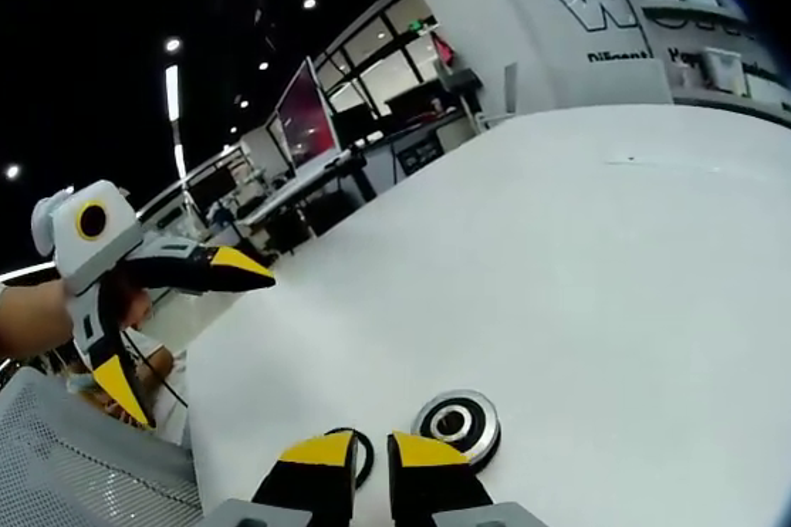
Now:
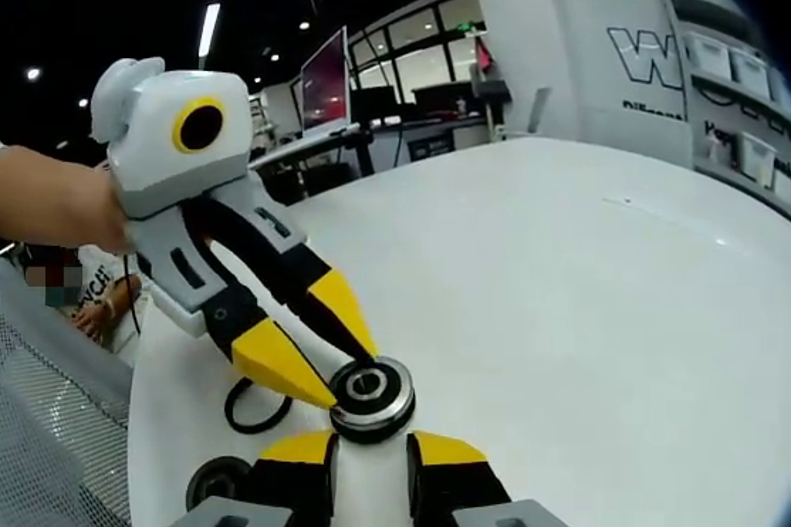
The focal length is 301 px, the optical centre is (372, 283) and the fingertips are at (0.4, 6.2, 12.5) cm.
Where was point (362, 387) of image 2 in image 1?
[446, 427]
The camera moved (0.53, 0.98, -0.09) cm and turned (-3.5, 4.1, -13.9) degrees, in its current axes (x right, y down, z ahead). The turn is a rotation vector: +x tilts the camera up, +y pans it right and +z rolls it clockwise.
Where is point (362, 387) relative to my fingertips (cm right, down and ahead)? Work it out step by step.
Same point in image 1: (446, 427)
Lens distortion: too large to triangulate
Depth ≈ 13.3 cm
Right of the camera = (x − centre x) × depth / focal length = (362 − 372) × 13.3 / 301 = -0.4 cm
Down from the camera = (y − centre y) × depth / focal length = (387 − 283) × 13.3 / 301 = 4.6 cm
Offset = (right, down, depth) − fingertips = (-0.4, 4.6, 13.3) − (0.4, 6.2, 12.5) = (-0.8, -1.6, 0.8) cm
Between the fingers? maybe
